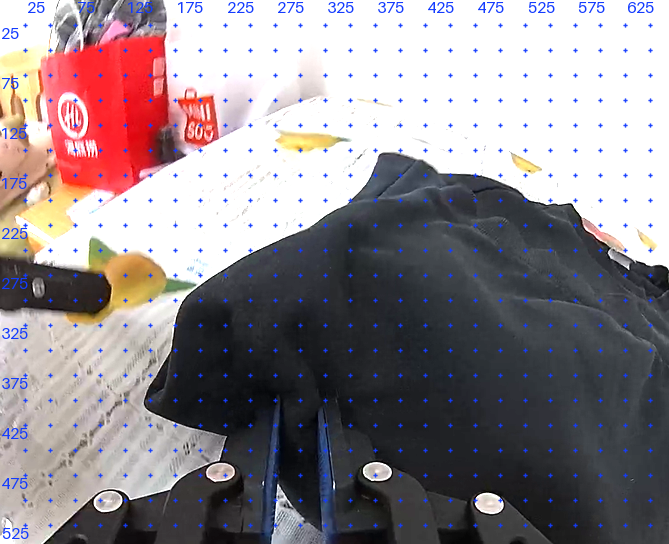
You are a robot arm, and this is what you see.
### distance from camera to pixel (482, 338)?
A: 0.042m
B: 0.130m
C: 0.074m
B: 0.130m

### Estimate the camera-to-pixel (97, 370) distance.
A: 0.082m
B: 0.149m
B: 0.149m

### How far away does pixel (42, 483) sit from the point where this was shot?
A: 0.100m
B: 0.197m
A: 0.100m

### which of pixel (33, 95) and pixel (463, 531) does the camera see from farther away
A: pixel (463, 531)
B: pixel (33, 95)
B: pixel (33, 95)

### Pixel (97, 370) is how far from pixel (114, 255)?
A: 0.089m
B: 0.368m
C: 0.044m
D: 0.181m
A: 0.089m

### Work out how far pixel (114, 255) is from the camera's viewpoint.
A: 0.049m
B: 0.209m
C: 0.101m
B: 0.209m

